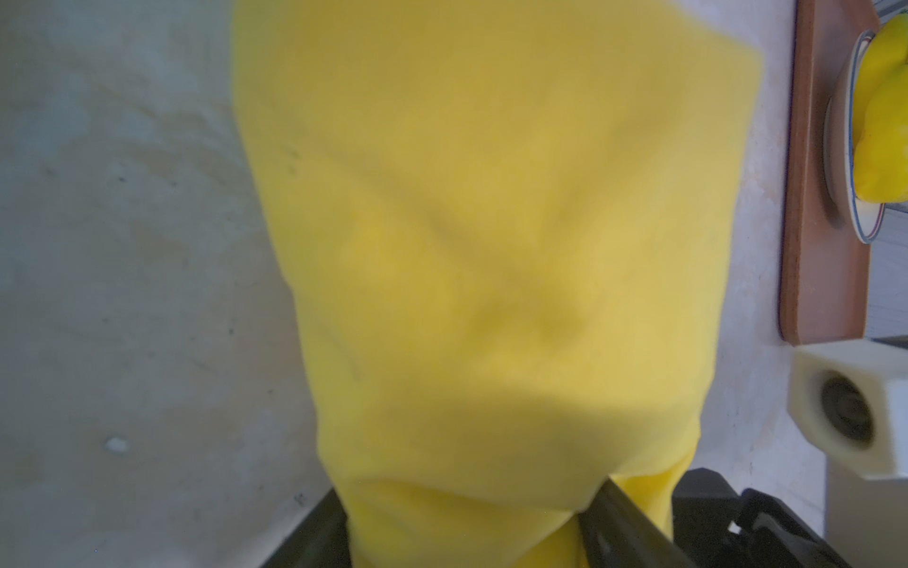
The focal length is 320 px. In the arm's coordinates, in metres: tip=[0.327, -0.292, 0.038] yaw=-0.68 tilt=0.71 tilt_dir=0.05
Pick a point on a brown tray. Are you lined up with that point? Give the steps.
Brown tray: pixel (824, 255)
Where the gripper would land if lowered vertically: (426, 440)
Offset right in the picture: about 0.413 m
Offset up in the picture: about 0.077 m
Picture right, in the arm's axes = (cos(yaw), sin(yaw)) = (cos(-0.68), sin(-0.68)) = (0.778, -0.629)
Picture up, in the arm's axes = (-sin(yaw), cos(yaw)) = (0.629, 0.778)
Move = offset right * picture right + offset up * picture up = 0.413 * (0.778, -0.629) + 0.077 * (0.629, 0.778) = (0.370, -0.200) m
New position = tip + move = (0.327, -0.292) + (0.370, -0.200) = (0.697, -0.492) m
Distance to move = sqrt(0.370^2 + (-0.200)^2) = 0.421 m
Lined up (within 0.02 m)? 0.421 >= 0.02, so no
